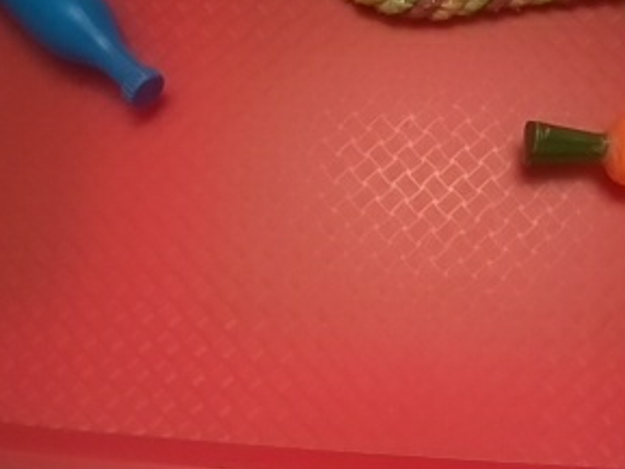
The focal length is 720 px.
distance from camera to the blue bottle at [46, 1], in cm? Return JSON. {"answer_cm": 30.3}
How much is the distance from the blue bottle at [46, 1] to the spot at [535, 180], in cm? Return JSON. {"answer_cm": 21.4}
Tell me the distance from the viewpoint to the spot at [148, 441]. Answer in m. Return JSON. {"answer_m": 0.290}
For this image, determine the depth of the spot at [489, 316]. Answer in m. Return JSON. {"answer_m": 0.287}
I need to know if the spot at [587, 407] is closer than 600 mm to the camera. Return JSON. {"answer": true}
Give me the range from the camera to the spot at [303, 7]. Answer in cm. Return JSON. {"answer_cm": 31.6}
